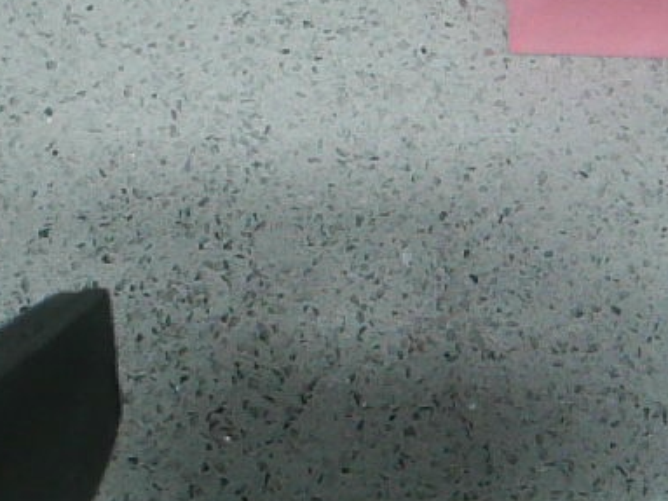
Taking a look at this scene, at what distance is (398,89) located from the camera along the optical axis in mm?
246

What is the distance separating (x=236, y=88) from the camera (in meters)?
0.243

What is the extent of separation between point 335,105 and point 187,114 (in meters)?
0.041

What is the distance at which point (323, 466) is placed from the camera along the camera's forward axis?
225mm

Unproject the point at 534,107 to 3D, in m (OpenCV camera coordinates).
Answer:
(0.060, -0.042, 0.249)

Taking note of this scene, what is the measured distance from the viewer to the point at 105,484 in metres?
0.221

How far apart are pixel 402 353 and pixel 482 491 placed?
0.040m

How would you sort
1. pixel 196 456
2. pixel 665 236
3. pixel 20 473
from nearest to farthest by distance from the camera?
pixel 20 473 < pixel 196 456 < pixel 665 236

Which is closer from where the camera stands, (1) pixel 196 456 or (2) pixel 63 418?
(2) pixel 63 418

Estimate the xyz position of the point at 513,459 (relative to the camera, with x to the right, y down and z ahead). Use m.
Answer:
(0.047, 0.054, 0.229)

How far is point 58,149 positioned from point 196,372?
7.0 cm

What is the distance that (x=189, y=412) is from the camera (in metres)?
0.225

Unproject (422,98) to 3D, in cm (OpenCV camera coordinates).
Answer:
(2.6, -4.4, 24.7)

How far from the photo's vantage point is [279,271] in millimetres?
234

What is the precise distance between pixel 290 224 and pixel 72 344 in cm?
14.7

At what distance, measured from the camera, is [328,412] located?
228mm

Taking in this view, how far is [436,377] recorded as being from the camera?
0.758 feet

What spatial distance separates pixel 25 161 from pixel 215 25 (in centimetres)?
6.3

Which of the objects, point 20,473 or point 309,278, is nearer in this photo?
point 20,473

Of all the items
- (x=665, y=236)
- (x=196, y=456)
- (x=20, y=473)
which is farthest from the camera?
(x=665, y=236)

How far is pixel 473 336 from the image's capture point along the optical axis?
0.234m

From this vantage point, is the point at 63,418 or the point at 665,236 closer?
the point at 63,418

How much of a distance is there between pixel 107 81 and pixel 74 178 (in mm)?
29
